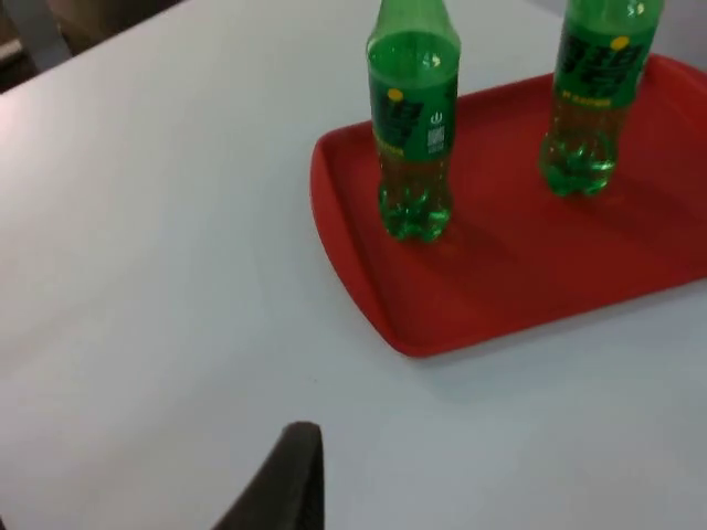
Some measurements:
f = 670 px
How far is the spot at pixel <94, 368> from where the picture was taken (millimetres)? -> 509 mm
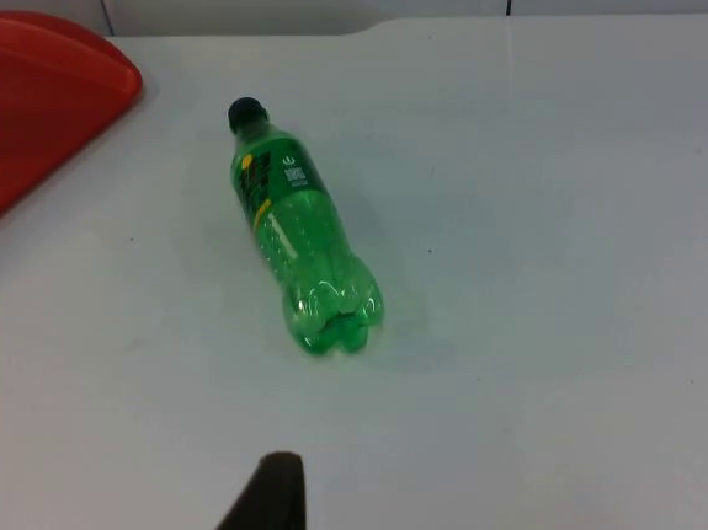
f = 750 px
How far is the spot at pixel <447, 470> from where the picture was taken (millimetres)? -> 412 mm
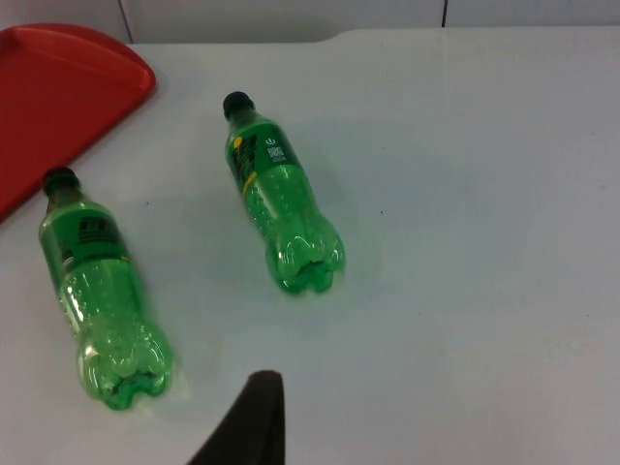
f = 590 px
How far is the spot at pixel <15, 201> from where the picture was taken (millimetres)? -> 550 mm
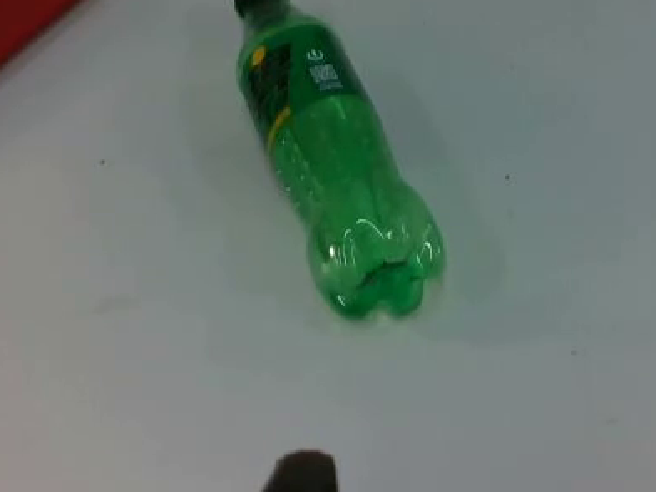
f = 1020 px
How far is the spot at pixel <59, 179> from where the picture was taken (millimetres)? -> 552 mm
